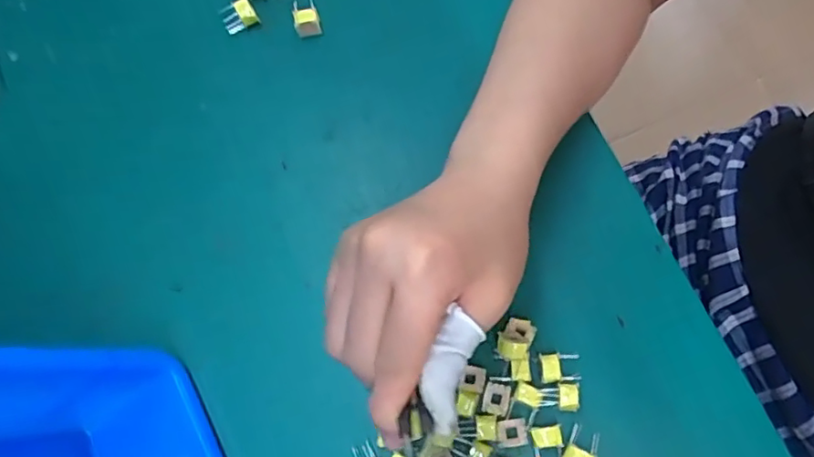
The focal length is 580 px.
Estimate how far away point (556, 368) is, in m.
0.324
